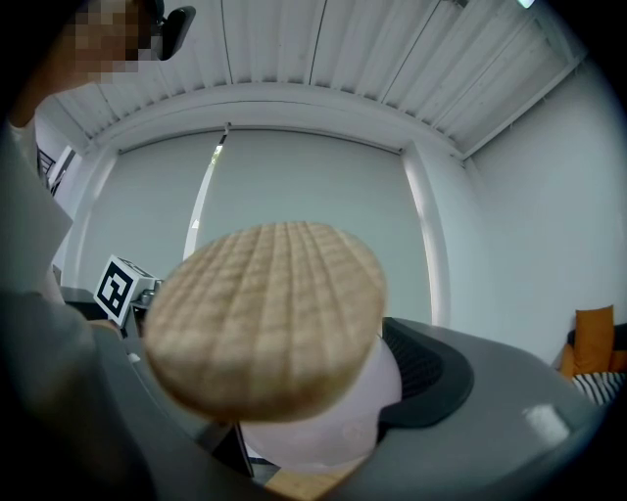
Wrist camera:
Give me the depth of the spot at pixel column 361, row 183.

roughly 109 cm

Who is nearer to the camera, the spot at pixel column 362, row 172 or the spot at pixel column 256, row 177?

the spot at pixel column 256, row 177

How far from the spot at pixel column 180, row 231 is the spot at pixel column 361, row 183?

roughly 139 cm

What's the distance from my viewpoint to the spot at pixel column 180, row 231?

roughly 81 cm

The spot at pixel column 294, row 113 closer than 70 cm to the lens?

nope

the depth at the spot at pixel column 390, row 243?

roughly 101 cm

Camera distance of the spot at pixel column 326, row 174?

roughly 106 cm

